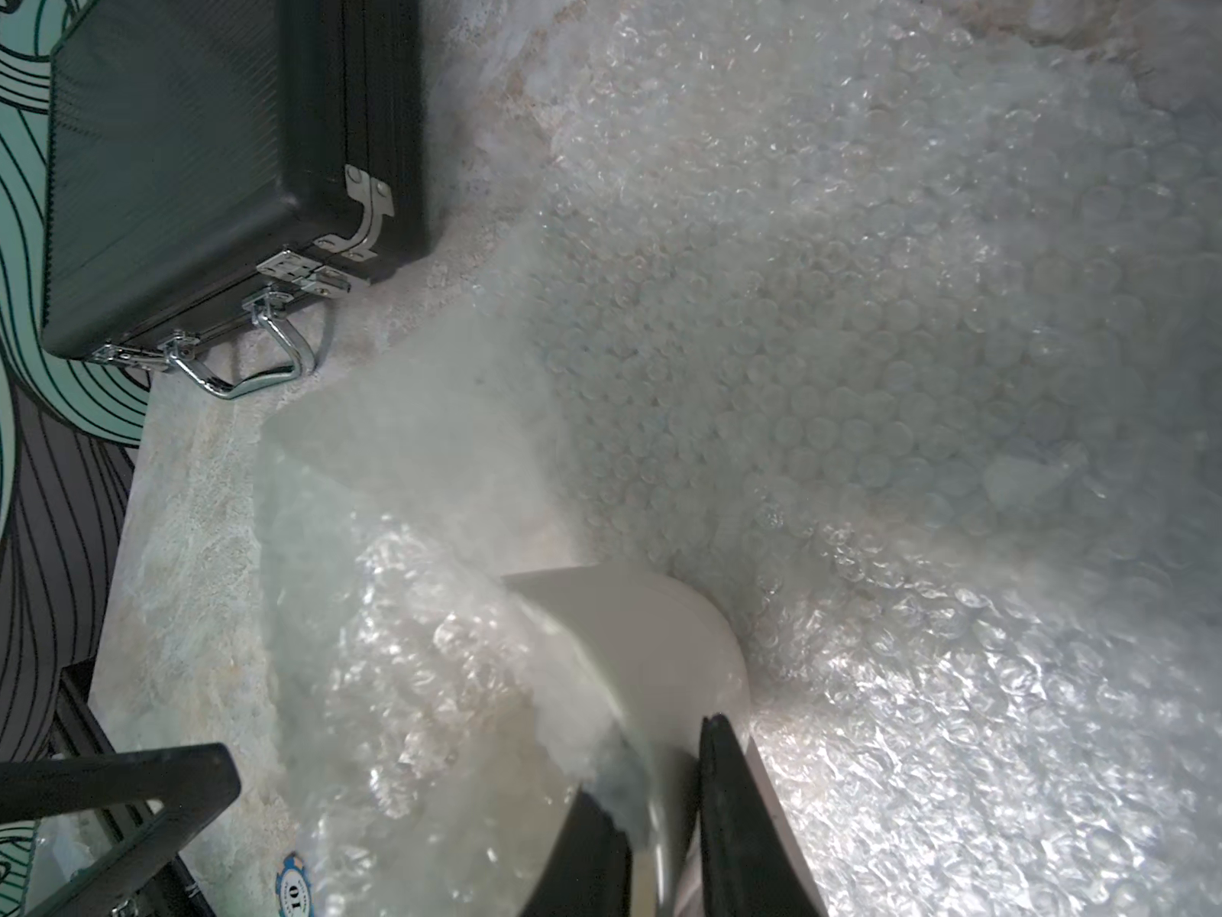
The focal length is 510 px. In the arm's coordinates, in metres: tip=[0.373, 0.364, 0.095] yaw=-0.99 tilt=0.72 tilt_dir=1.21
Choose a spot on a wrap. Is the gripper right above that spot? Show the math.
Wrap: pixel (943, 357)
Spot straight below the gripper: (779, 639)
Error right in the picture ~ 0.052 m
Error up in the picture ~ 0.084 m
Picture right, in the arm's axes = (cos(yaw), sin(yaw)) = (cos(-0.99), sin(-0.99)) = (0.549, -0.836)
Picture up, in the arm's axes = (-sin(yaw), cos(yaw)) = (0.836, 0.549)
Move = error right * picture right + error up * picture up = 0.052 * (0.549, -0.836) + 0.084 * (0.836, 0.549) = (0.099, 0.003) m
Goal = tip + move = (0.373, 0.364) + (0.099, 0.003) = (0.472, 0.367) m
Length of the move = sqrt(0.099**2 + 0.003**2) = 0.099 m
Lined up (within 0.02 m)? 0.099 >= 0.02, so no
